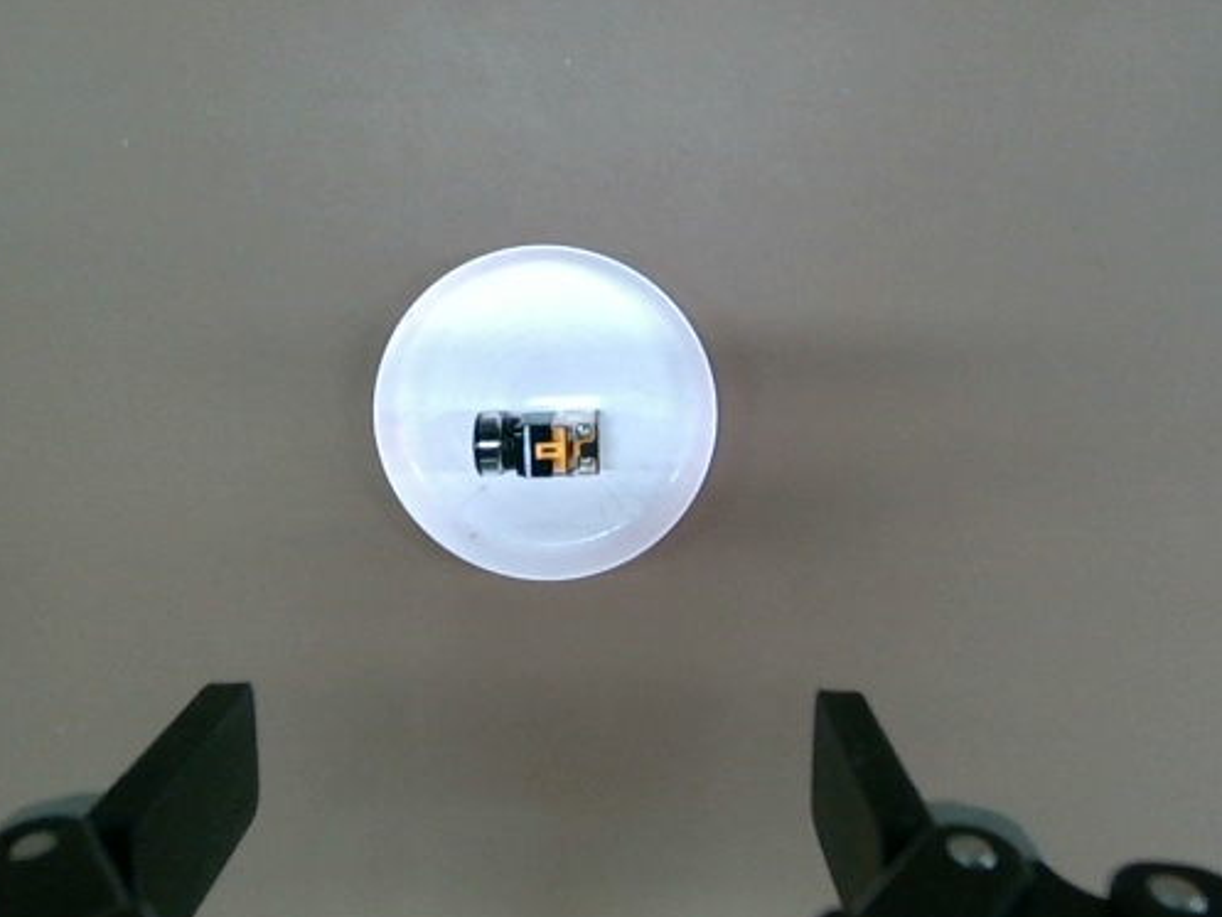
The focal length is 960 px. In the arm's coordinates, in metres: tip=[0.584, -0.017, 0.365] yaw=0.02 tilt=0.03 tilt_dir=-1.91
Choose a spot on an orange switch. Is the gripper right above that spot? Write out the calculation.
Orange switch: pixel (539, 438)
Going straight down, the gripper lands at: (586, 381)
Error right in the picture ~ -0.024 m
Error up in the picture ~ -0.024 m
Picture right, in the arm's axes = (cos(yaw), sin(yaw)) = (cos(0.02), sin(0.02)) = (1.000, 0.020)
Picture up, in the arm's axes = (-sin(yaw), cos(yaw)) = (-0.020, 1.000)
Move = error right * picture right + error up * picture up = -0.024 * (1.000, 0.020) + (-0.024) * (-0.020, 1.000) = (-0.024, -0.024) m
Target = tip + move = (0.584, -0.017) + (-0.024, -0.024) = (0.560, -0.041) m
Distance to move = sqrt((-0.024)**2 + (-0.024)**2) = 0.034 m
Lined up (within 0.02 m)? 0.034 >= 0.02, so no
